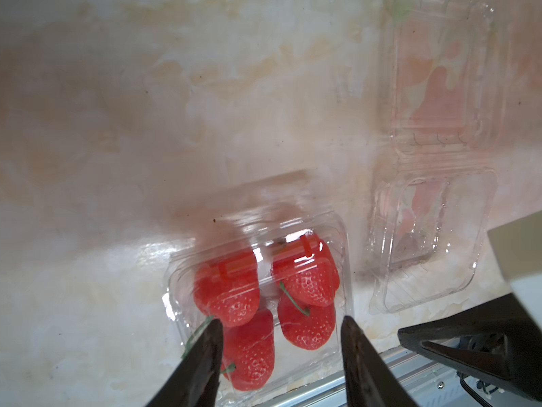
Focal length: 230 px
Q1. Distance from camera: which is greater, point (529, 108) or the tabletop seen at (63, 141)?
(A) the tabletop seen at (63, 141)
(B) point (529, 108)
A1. (B) point (529, 108)

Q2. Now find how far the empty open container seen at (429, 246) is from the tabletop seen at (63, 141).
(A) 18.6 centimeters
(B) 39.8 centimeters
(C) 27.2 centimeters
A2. (C) 27.2 centimeters

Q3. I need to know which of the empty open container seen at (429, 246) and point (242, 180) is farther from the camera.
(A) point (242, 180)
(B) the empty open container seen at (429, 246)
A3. (B) the empty open container seen at (429, 246)

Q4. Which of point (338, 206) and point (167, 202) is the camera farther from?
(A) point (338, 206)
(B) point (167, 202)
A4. (A) point (338, 206)

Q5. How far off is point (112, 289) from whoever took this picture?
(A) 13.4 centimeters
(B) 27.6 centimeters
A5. (A) 13.4 centimeters

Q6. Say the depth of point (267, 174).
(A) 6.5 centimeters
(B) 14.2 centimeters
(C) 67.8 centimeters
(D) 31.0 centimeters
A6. (B) 14.2 centimeters

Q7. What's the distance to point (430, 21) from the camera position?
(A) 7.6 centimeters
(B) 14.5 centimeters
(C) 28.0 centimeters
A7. (B) 14.5 centimeters

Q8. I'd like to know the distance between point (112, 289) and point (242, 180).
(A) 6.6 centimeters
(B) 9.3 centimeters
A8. (B) 9.3 centimeters

